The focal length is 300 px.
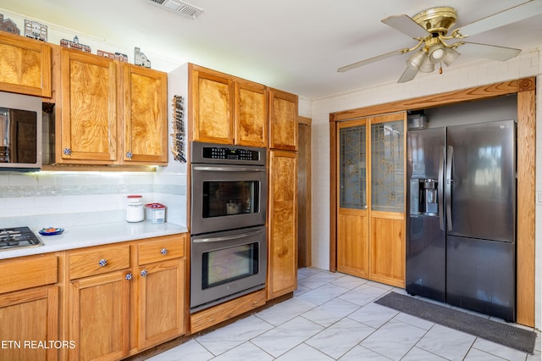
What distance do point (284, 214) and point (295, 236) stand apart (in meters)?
0.31

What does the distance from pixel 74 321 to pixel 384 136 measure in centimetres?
359

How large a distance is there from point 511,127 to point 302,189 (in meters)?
2.52

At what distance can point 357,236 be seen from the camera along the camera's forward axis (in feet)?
13.4

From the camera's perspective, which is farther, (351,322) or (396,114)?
(396,114)

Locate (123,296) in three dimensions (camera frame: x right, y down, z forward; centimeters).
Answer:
(-103, 81, 211)

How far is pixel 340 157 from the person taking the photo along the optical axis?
14.1 ft

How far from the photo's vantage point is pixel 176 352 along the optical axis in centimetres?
231

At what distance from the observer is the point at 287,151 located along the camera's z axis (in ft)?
10.5

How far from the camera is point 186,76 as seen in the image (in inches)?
96.3

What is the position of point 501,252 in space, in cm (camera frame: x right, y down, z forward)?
(217, 67, 285)

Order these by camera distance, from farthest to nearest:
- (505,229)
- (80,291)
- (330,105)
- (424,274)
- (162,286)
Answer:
(330,105) > (424,274) > (505,229) > (162,286) > (80,291)

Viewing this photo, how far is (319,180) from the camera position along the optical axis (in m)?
4.49

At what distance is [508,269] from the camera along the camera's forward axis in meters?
2.81

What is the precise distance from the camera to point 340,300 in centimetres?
335

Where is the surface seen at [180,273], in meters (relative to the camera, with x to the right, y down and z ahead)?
(-0.71, 0.73, 2.40)

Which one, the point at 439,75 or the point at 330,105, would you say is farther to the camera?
the point at 330,105

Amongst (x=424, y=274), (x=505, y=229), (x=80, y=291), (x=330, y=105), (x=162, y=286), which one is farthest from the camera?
(x=330, y=105)

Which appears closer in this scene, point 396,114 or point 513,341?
point 513,341

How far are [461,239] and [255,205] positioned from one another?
213 cm

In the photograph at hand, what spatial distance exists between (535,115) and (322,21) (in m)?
2.12

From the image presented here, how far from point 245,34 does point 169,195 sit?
1.51m

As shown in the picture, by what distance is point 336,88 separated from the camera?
158 inches
